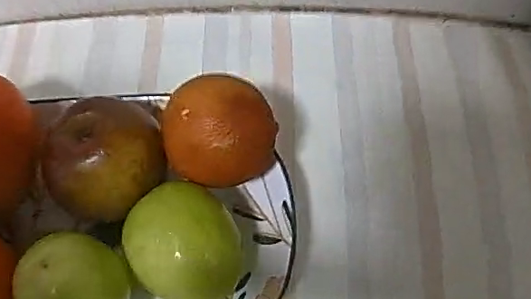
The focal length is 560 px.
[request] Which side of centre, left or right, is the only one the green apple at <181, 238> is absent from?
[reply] right
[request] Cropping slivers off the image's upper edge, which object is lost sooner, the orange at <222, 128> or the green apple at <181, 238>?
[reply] the orange
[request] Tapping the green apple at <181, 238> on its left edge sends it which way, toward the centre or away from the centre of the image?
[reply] toward the centre
